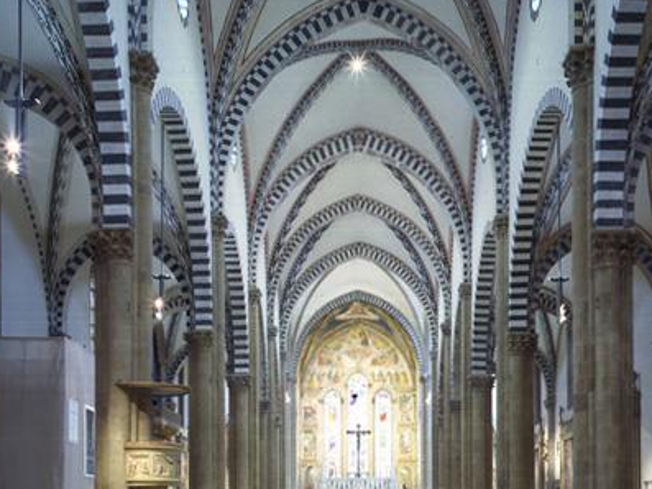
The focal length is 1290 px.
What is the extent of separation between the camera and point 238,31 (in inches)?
1112

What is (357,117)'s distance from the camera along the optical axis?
122ft

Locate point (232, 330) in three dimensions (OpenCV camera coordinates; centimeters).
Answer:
(-270, 249, 3737)

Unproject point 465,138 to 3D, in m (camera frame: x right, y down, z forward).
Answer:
(3.81, -2.89, 35.18)

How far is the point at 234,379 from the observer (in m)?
37.9

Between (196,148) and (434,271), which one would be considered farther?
(434,271)

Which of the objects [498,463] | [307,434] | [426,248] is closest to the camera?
[498,463]

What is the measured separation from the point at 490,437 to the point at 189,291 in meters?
12.6

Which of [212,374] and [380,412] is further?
[380,412]

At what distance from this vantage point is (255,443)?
145 feet

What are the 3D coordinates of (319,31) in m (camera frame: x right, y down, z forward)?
(-0.15, -4.93, 29.92)

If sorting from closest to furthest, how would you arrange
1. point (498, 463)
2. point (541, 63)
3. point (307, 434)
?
point (541, 63)
point (498, 463)
point (307, 434)

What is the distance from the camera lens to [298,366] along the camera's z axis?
6619 cm

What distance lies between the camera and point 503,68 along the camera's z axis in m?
28.3

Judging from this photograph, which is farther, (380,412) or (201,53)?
(380,412)

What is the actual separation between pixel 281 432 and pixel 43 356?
31344mm

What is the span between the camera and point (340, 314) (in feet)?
227

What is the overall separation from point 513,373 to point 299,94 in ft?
34.3

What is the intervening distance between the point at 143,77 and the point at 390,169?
22048 mm

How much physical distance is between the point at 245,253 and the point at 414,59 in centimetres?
743

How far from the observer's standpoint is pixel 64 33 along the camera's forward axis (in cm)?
2103

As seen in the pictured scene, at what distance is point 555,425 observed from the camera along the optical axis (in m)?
47.0

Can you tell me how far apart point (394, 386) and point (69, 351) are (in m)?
47.2
